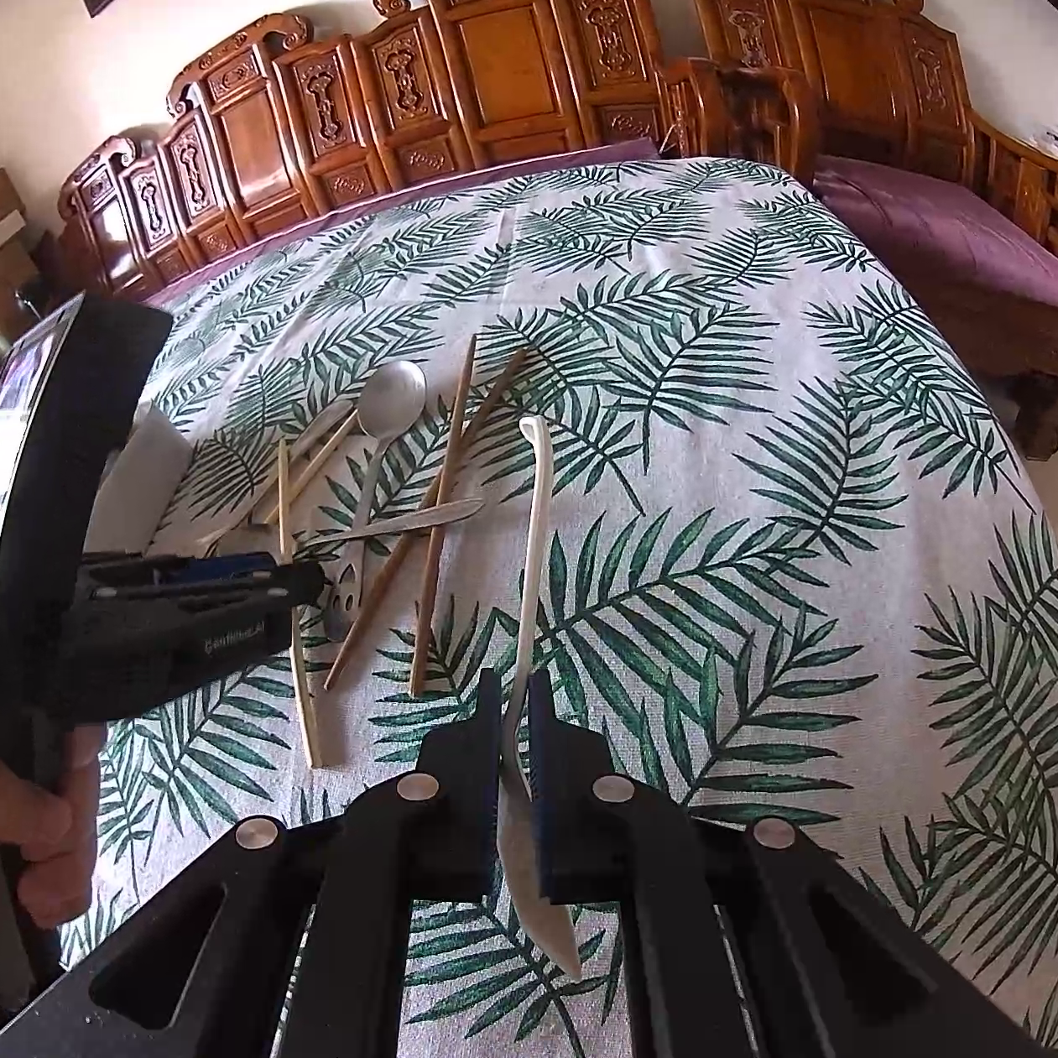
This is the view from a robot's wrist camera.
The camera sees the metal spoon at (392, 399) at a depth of 273 mm.
